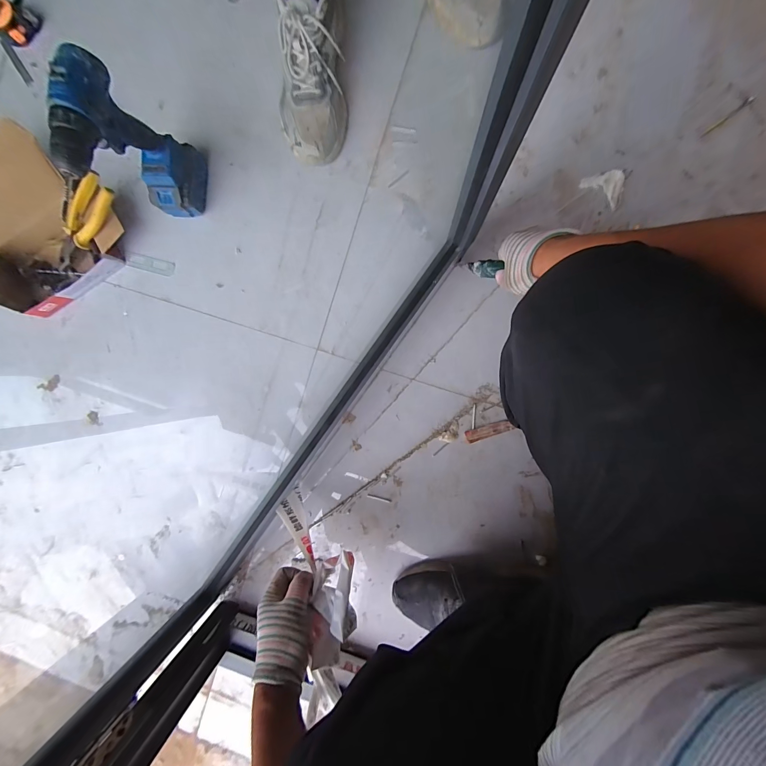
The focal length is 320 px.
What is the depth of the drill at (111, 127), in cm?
51.0
